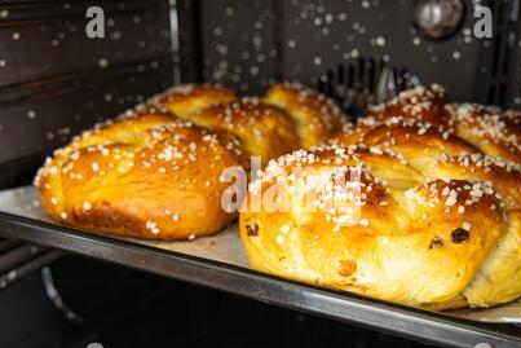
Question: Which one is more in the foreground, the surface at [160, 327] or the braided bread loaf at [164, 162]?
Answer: The braided bread loaf at [164, 162] is nearer the lens.

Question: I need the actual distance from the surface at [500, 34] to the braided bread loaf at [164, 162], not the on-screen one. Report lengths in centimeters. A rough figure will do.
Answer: Just about 26 cm.

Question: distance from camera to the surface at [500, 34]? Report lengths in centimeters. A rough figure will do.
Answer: 69 cm, roughly.

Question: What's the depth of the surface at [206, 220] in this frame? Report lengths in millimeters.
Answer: Approximately 614 mm.

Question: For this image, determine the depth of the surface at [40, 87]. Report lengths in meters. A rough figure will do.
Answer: 0.66 m or so.

